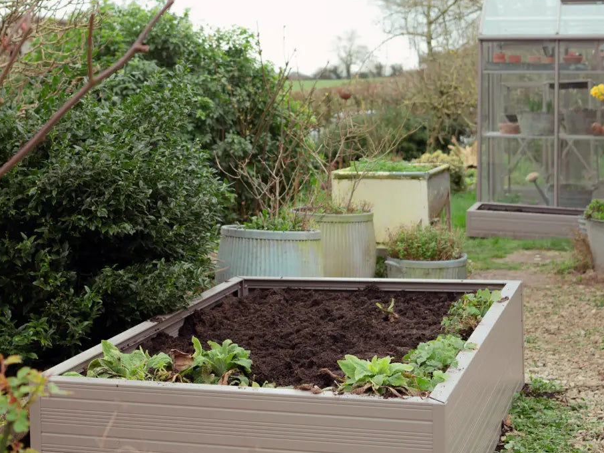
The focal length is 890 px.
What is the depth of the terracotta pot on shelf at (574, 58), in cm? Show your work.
Edge pixels: (562, 58), (582, 58)
Real size ≈ 24.9 cm
Apparent size = 582 − 562 = 20 px
Depth = focal length × real size ÷ apparent size = 890 × 24.9 ÷ 20 = 1108.0 cm
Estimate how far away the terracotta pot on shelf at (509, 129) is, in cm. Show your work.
Edge pixels: (499, 128), (519, 128)
Real size ≈ 26.3 cm
Apparent size = 519 − 499 = 20 px
Depth = focal length × real size ÷ apparent size = 890 × 26.3 ÷ 20 = 1170.3 cm
